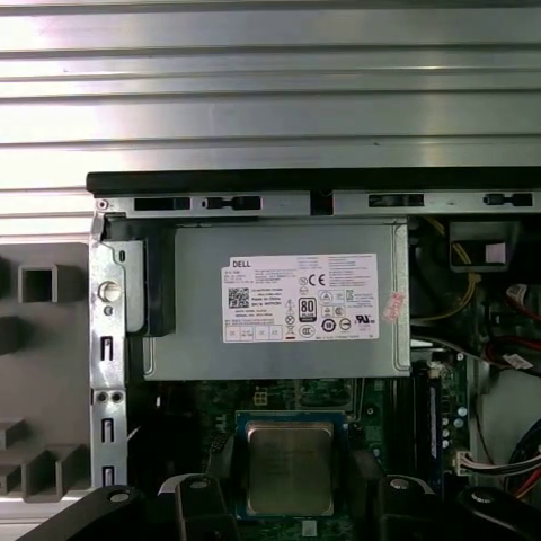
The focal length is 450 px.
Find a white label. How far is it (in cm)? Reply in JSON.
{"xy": [278, 298], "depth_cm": 22.2}
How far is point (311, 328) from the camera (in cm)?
22.2
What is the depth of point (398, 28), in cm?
38.4
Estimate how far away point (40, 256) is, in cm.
37.7
